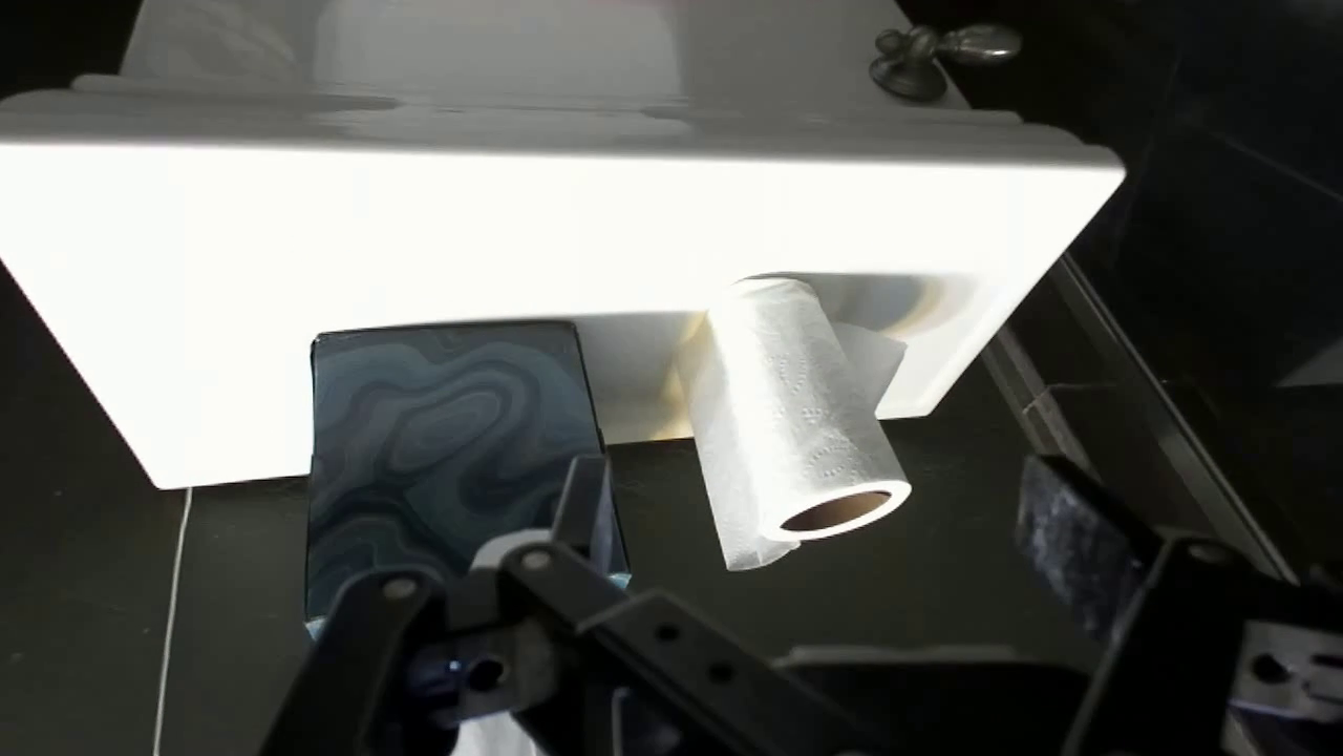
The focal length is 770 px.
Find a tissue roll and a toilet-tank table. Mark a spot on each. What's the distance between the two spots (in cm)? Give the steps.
Tissue roll: pixel (801, 403), depth ≈ 32.5 cm
Toilet-tank table: pixel (419, 237), depth ≈ 30.0 cm
Difference across the image ≈ 16.6 cm
Depth difference = 32.5 − 30.0 = 2.5 cm
Distance = √(difference across the image² + depth difference²) = √(16.6² + 2.5²) = 16.8 cm
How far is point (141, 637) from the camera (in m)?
0.374
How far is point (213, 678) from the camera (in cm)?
37.0
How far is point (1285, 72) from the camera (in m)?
0.735
